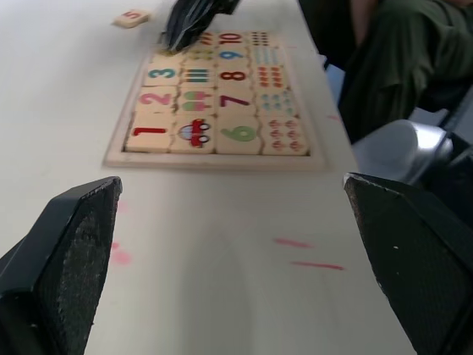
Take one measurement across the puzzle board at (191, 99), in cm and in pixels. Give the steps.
Real size ≈ 13.3 cm
Edge pixels: (128, 98), (302, 101)
Apparent size = √((302 - 128)² + (101 - 98)²) = 174 px
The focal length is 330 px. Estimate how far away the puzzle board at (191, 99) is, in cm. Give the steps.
Depth = focal length · real size / apparent size = 330 · 13.3 / 174 = 25.2 cm
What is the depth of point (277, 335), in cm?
13.2
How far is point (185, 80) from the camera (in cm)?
27.3
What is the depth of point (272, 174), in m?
0.198
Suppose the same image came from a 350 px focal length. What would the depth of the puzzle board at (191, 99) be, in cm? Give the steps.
Depth = focal length · real size / apparent size = 350 · 13.3 / 174 = 26.8 cm
